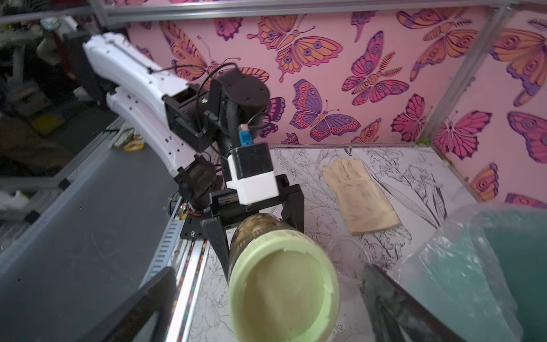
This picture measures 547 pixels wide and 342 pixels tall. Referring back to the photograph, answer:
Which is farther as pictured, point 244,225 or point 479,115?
point 479,115

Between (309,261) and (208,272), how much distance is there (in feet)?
1.18

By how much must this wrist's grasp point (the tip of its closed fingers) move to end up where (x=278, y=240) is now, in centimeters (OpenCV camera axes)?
(0.6, -0.1, 4.5)

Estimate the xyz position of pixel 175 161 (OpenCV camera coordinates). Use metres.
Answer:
(-0.204, -0.013, 0.422)

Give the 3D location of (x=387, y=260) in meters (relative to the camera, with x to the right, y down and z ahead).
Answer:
(0.264, 0.193, 0.429)

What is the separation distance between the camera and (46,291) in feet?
1.37

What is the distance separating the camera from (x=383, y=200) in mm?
522

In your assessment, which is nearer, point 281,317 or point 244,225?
point 281,317

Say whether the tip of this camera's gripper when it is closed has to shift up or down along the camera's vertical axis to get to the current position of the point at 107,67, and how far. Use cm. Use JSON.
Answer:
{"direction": "up", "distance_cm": 20.6}

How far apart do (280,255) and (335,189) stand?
0.45m

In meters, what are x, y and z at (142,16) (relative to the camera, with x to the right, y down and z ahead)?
(-0.336, -0.375, 0.510)

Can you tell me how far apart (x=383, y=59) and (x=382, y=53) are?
20 mm

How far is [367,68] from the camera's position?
1.942ft

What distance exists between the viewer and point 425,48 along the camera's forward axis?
1.806 feet

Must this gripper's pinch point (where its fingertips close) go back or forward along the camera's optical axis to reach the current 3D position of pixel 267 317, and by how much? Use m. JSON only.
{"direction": "forward", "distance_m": 0.050}

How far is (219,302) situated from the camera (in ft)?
1.28

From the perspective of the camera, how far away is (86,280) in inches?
16.92

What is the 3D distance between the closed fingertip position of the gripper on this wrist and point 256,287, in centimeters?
6.1

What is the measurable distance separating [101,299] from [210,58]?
62.7cm

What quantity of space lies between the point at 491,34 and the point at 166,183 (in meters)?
0.99

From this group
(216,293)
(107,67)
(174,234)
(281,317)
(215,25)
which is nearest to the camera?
(281,317)

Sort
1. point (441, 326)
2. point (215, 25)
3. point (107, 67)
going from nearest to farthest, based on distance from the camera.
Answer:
point (441, 326) → point (107, 67) → point (215, 25)

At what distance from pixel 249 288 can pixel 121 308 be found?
0.09 metres

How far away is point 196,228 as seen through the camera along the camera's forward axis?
494mm

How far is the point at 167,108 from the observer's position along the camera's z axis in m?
0.28

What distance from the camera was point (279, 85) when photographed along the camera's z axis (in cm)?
63.9

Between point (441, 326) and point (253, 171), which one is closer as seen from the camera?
point (441, 326)
